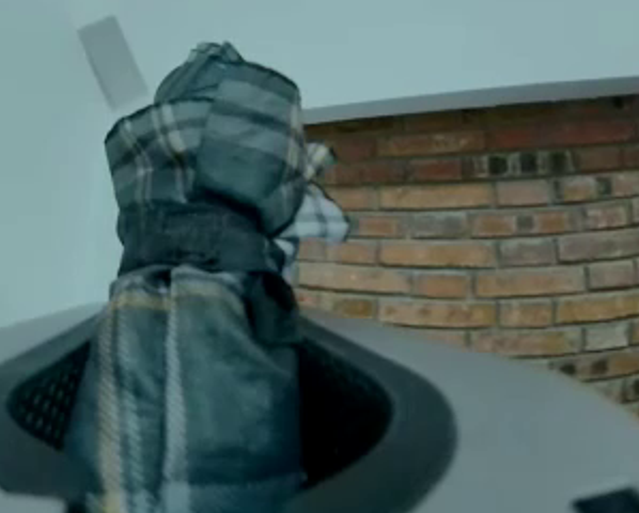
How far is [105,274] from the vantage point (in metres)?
0.64

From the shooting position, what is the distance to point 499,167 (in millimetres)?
679

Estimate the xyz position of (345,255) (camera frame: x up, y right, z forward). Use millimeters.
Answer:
(2, 55, 743)

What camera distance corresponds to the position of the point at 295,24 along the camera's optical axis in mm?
594

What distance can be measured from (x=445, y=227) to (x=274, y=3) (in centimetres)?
63.1

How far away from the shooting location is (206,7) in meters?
0.64

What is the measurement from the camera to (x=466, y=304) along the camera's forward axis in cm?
69.2

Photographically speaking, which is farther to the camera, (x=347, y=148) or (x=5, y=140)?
(x=347, y=148)

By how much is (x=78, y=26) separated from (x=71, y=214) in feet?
1.59

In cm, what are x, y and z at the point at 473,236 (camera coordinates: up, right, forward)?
(2.9, 31.5, 69.1)

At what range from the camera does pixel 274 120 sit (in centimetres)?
9.3

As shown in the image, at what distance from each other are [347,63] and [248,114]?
0.60 m

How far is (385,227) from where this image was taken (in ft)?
2.38

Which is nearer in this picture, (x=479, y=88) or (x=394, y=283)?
(x=479, y=88)

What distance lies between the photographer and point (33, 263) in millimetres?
518

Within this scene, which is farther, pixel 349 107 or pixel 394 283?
pixel 394 283

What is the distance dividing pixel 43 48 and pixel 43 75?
0.07 meters

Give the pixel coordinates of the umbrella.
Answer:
[197, 221]
